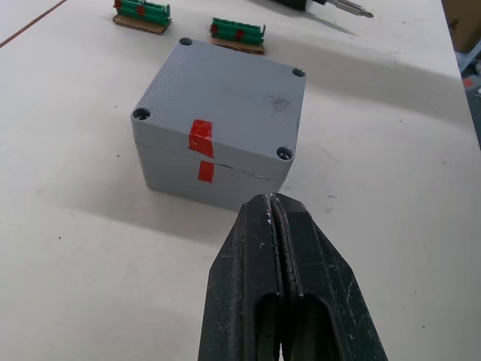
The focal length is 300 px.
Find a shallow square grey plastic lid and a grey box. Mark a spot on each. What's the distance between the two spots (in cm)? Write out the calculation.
Shallow square grey plastic lid: pixel (249, 94), depth: about 15.1 cm
Grey box: pixel (216, 118), depth: about 13.8 cm
Difference across the image: about 2.2 cm
Depth difference = 15.1 - 13.8 = 1.3 cm
Distance = sqrt(difference across the image^2 + depth difference^2) = sqrt(2.2^2 + 1.3^2) = 2.6 cm
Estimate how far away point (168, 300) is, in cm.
13.9
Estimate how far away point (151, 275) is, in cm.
14.4
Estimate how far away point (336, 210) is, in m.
0.183
